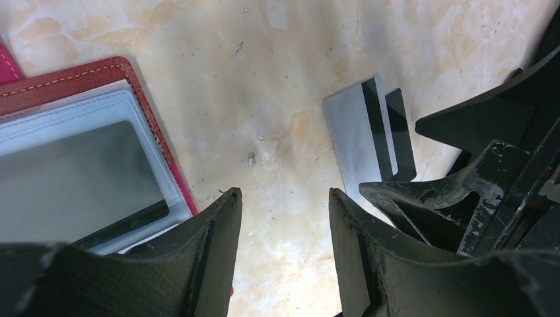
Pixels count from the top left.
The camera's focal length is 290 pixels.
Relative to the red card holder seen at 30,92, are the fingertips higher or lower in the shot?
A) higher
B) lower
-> B) lower
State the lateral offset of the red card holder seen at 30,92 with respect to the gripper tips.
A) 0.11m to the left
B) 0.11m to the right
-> A) 0.11m to the left
